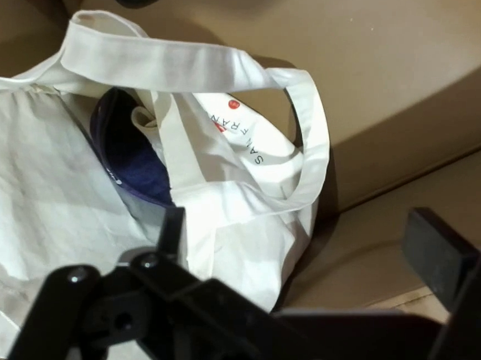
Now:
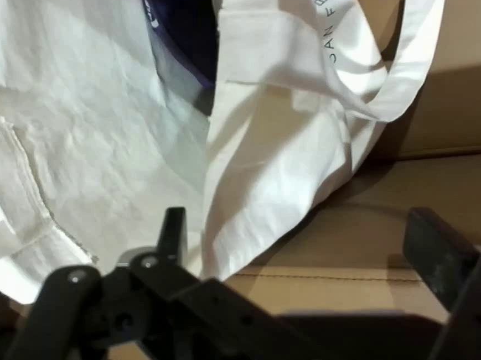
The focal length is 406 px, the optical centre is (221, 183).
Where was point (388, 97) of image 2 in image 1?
[308, 179]
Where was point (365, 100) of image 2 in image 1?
[294, 184]
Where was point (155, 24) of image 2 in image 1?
[119, 182]
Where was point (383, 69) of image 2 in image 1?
[299, 154]
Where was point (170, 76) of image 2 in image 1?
[141, 213]
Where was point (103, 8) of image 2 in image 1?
[77, 186]
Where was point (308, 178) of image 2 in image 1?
[270, 265]
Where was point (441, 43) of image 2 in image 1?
[331, 123]
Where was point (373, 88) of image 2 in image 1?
[297, 170]
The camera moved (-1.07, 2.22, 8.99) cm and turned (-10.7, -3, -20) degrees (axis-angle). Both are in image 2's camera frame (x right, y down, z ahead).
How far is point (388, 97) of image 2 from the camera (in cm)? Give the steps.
Match in image 1: (308, 179)
Lens distortion: small
With the camera's turn undone = (308, 179) rotated by (10.7, 3, 20) degrees = (341, 138)
Parallax in x = 341 - 388 = -47 px
Pixels from centre = 341 - 221 = 120 px
Depth = (focal length × move right - pixels from centre × move ahead) / parallax = (406 × (-1.07) - 120 × 8.99) / (-47) = (-434.42 - 1078.8) / (-47) = -1513.22 / (-47) = 32.2 cm
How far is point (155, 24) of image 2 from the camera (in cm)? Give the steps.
Match in image 1: (119, 182)
Lens distortion: small
With the camera's turn undone = (119, 182) rotated by (10.7, 3, 20) degrees = (158, 75)
Parallax in y = 75 - 24 = 51 px
Pixels from centre = 75 - 183 = -108 px
Depth = (focal length × move down - pixels from centre × move ahead) / parallax = (406 × 2.22 - (-108) × 8.99) / 51 = (901.32 - (-970.92)) / 51 = 1872.24 / 51 = 36.7 cm
